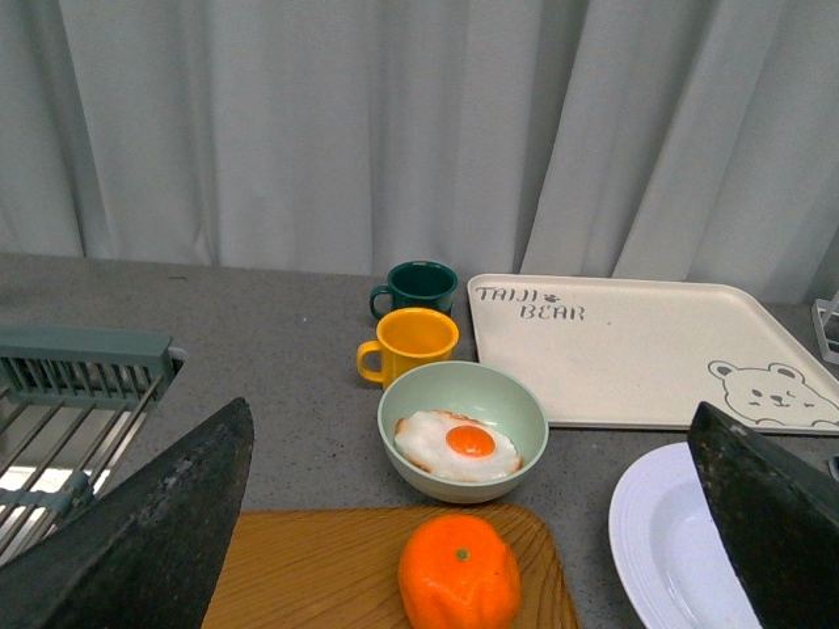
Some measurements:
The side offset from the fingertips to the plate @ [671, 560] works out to 170 millimetres to the right.
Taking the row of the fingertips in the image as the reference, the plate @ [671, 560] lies below it.
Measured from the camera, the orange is 293 millimetres away.
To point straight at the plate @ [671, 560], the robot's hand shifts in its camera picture down.
